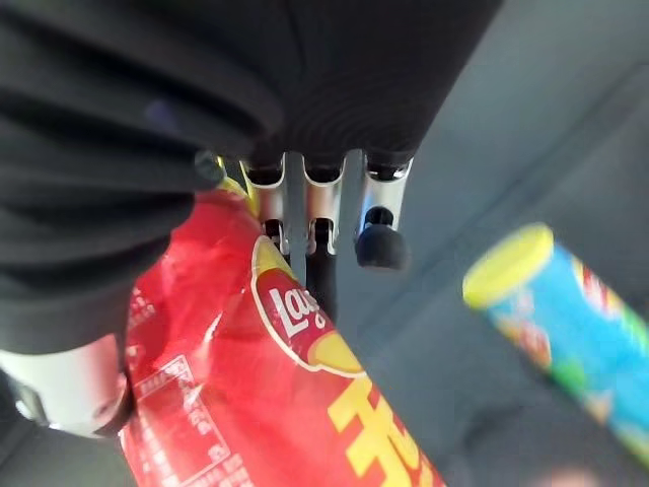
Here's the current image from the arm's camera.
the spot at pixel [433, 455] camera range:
0.435 metres
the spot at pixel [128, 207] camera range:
0.055 metres
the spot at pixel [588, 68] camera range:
0.361 metres
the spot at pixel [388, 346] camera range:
0.437 metres
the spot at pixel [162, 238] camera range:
0.067 metres
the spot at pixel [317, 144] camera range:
0.082 metres
